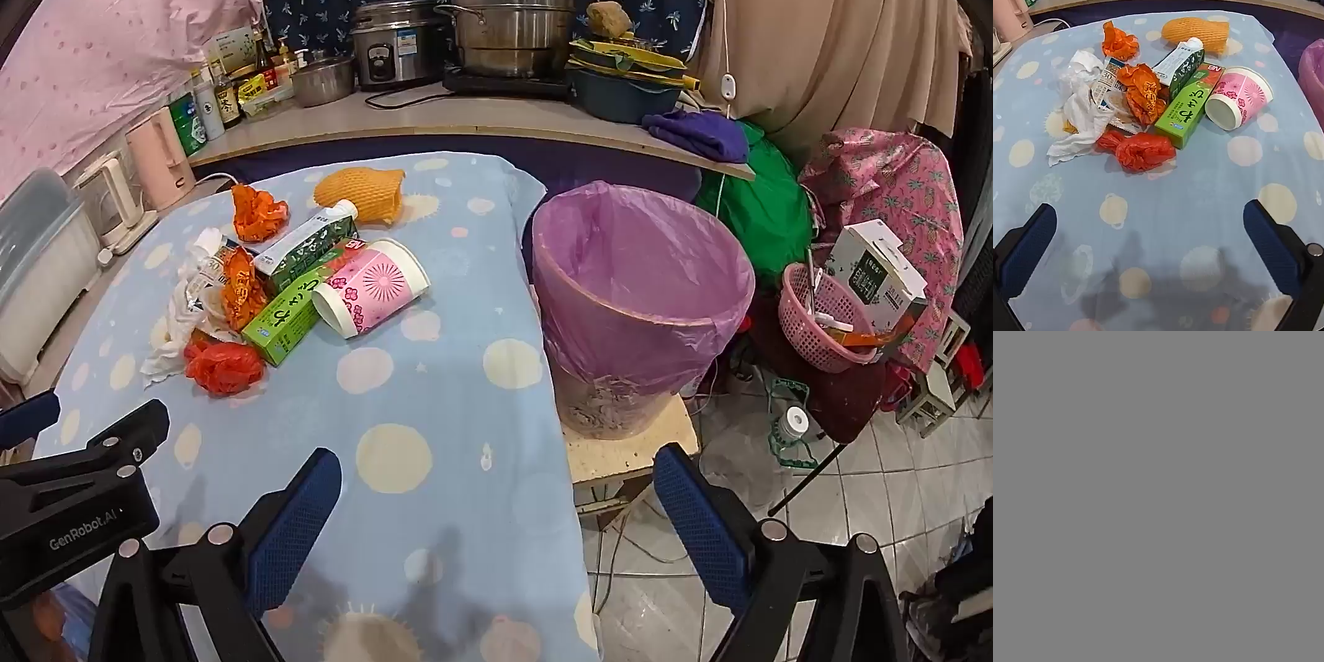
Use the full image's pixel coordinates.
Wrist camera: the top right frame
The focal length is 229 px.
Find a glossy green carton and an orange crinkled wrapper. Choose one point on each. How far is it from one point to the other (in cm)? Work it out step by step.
Glossy green carton: pixel (1187, 106), depth ≈ 29.1 cm
Orange crinkled wrapper: pixel (1142, 89), depth ≈ 28.7 cm
Difference across the image ≈ 6.1 cm
Depth difference = 29.1 - 28.7 = 0.4 cm
Distance = √(difference across the image² + depth difference²) = √(6.1² + 0.4²) = 6.1 cm
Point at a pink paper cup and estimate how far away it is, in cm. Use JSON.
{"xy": [1241, 97], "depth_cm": 26.6}
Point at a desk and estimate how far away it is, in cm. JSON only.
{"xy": [1133, 214], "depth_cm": 24.6}
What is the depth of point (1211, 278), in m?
0.19
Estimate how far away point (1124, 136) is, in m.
0.28
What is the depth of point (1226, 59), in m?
0.39
